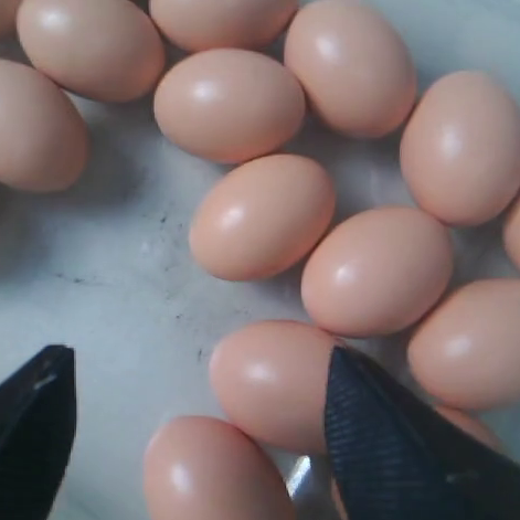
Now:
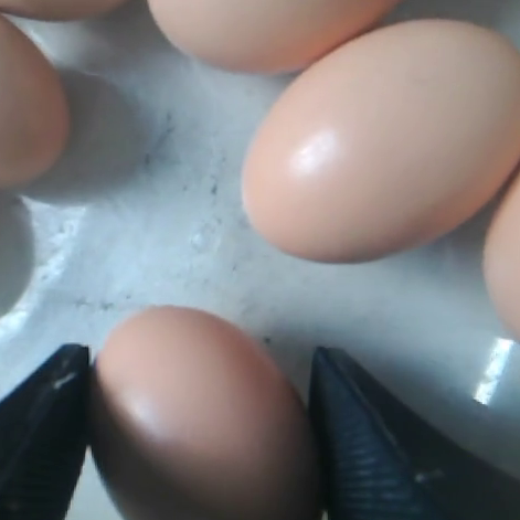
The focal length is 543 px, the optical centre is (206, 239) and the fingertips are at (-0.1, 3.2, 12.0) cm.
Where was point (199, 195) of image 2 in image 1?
[152, 221]
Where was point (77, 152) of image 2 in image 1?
[81, 179]
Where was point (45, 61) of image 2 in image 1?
[82, 121]
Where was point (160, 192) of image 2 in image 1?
[129, 215]
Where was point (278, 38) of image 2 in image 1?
[225, 145]
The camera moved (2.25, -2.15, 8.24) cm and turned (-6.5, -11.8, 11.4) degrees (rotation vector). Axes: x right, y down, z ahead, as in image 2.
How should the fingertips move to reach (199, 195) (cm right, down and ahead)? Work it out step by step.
Same point in image 1: (152, 221)
Lens distortion: small
Corrected for the turn = (152, 221) rotated by (6.5, 11.8, -11.4) degrees = (255, 159)
Shift in x = 255 - 199 = 56 px
Pixels from centre = 255 - 206 = 49 px
Depth = (focal length * move right - pixels from centre * move ahead) / shift = (543 * 2.25 - 49 * 8.24) / 56 = (1221.75 - 403.76) / 56 = 817.99 / 56 = 14.6 cm
Right of the camera = (x - centre x) * depth / focal length = (199 - 206) * 14.6 / 543 = -0.2 cm
Down from the camera = (y - centre y) * depth / focal length = (195 - 239) * 14.6 / 543 = -1.2 cm
From the fingertips = (right, down, depth) - fingertips = (-0.2, -1.2, 14.6) - (-0.1, 3.2, 12.0) = (-0.1, -4.4, 2.6) cm
Between the fingers? no
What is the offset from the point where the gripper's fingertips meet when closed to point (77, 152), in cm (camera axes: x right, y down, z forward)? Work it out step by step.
Same point in image 1: (81, 179)
Lens distortion: small
Corrected for the turn = (81, 179) rotated by (6.5, 11.8, -11.4) degrees = (178, 133)
Shift in x = 178 - 77 = 101 px
Pixels from centre = 178 - 206 = -28 px
Depth = (focal length * move right - pixels from centre * move ahead) / shift = (543 * 2.25 - (-28) * 8.24) / 101 = (1221.75 - (-230.72)) / 101 = 1452.47 / 101 = 14.4 cm
Right of the camera = (x - centre x) * depth / focal length = (77 - 206) * 14.4 / 543 = -3.4 cm
Down from the camera = (y - centre y) * depth / focal length = (152 - 239) * 14.4 / 543 = -2.3 cm
From the fingertips = (right, down, depth) - fingertips = (-3.4, -2.3, 14.4) - (-0.1, 3.2, 12.0) = (-3.3, -5.5, 2.4) cm
Between the fingers? no
